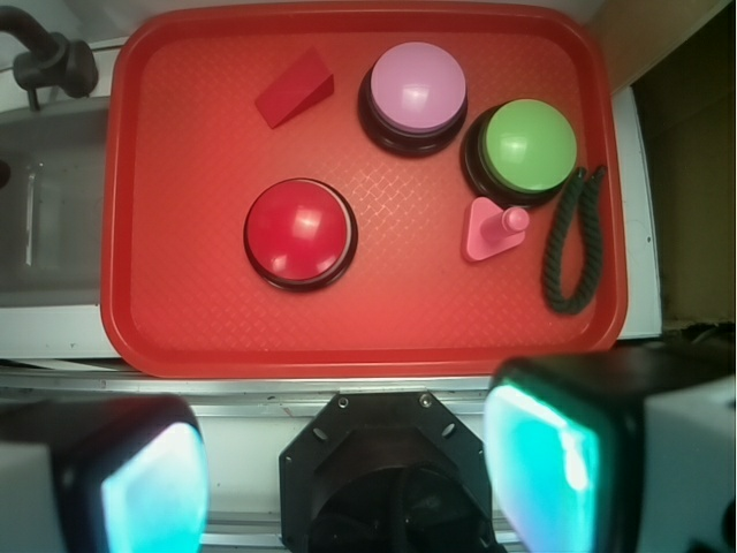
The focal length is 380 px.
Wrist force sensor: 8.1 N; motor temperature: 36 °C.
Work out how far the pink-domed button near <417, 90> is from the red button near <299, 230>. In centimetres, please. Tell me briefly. Close to 13.4 cm.
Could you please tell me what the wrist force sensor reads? The wrist force sensor reads 8.1 N.
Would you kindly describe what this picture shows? A red tray holds three domed buttons, a red wedge, a pink triangular piece with a peg and a dark rope, with parts of a gripper at the bottom of the view.
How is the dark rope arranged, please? Bent into a U shape
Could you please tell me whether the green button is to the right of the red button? Yes, the green button is to the right of the red one.
